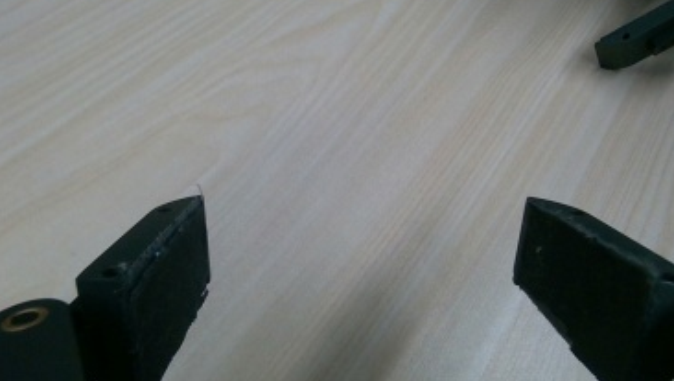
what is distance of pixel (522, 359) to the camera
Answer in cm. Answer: approx. 13.5 cm
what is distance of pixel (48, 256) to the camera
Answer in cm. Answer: approx. 13.7 cm
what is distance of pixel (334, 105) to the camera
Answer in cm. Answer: approx. 18.0 cm
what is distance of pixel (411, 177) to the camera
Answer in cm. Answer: approx. 16.6 cm
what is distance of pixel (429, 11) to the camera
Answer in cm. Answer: approx. 21.7 cm
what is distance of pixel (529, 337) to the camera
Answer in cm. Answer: approx. 13.9 cm
